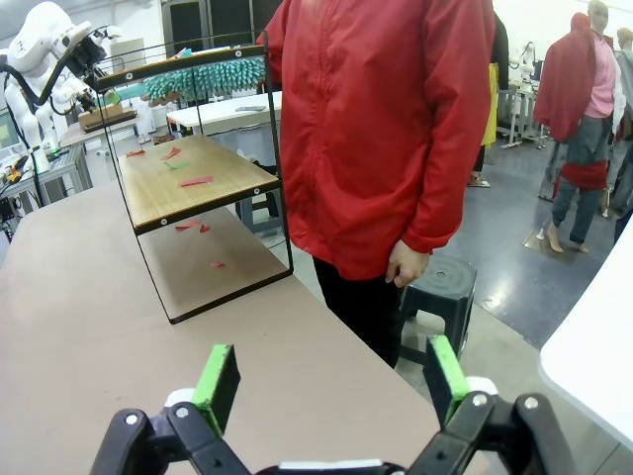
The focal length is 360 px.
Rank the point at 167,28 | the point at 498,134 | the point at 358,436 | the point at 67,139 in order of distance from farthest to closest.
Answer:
the point at 167,28
the point at 498,134
the point at 67,139
the point at 358,436

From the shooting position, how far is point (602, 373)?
0.338 meters

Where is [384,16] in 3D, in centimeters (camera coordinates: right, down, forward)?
(10.6, -35.9, 46.9)

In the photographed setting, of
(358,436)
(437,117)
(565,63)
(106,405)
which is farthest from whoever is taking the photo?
(565,63)

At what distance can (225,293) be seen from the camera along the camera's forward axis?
0.540 m

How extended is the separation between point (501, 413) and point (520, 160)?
4.311 m

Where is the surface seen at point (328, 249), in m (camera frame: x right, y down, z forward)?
(0.026, 0.007, 0.761)

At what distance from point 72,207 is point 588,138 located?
246.2 cm

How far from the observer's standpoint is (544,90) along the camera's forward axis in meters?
1.653

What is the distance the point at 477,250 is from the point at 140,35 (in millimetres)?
5953

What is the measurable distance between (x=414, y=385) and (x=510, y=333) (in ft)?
2.002

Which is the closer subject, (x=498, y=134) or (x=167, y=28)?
(x=498, y=134)

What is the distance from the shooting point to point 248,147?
347.9cm

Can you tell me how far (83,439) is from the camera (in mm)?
310

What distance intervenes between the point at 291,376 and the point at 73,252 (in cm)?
59.3

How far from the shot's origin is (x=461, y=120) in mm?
497

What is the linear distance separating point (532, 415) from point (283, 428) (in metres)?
0.315

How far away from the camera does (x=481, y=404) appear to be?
87 millimetres

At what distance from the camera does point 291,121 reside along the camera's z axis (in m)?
0.705

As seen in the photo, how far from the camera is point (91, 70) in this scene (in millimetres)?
624

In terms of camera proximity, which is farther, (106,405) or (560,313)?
(560,313)

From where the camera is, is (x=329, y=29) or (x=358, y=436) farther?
(x=329, y=29)

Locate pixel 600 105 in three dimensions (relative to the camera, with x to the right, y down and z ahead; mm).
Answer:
(1608, -797, 1432)
